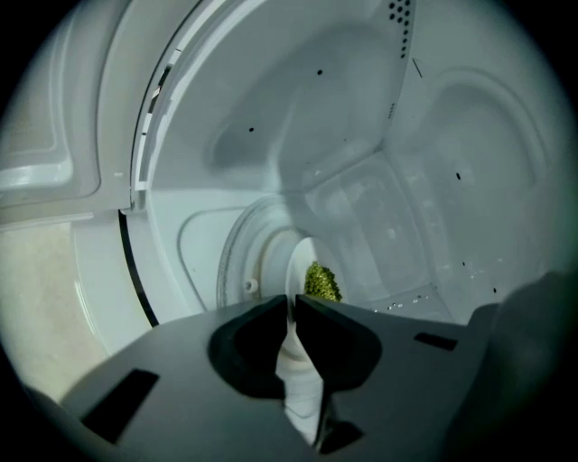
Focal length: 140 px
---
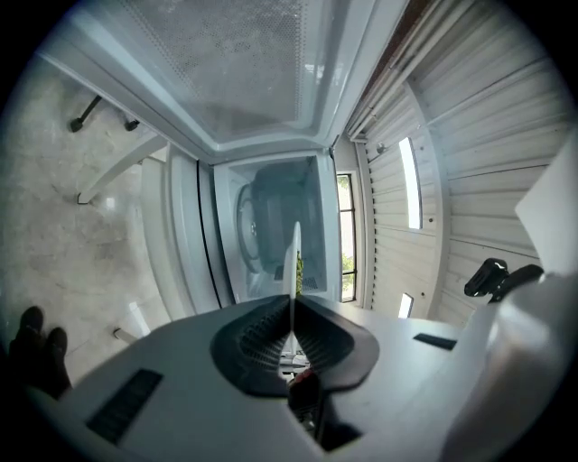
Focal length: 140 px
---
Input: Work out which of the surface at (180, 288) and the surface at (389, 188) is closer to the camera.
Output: The surface at (180, 288) is in front.
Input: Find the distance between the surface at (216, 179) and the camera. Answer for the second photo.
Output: It's about 9.8 inches away.
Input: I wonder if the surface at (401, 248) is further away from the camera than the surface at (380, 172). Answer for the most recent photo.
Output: No.
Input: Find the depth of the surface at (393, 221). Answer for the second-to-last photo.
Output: Close to 7.9 inches.
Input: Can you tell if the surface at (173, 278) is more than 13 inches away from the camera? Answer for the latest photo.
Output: No.
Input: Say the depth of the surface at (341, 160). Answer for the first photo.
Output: Around 7.0 inches.
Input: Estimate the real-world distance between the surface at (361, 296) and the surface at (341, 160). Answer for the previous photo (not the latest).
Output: Roughly 10.9 inches.
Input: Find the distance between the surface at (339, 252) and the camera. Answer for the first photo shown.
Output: Close to 10.3 inches.
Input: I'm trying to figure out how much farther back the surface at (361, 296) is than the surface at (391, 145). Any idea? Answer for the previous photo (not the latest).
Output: 4.7 inches, approximately.
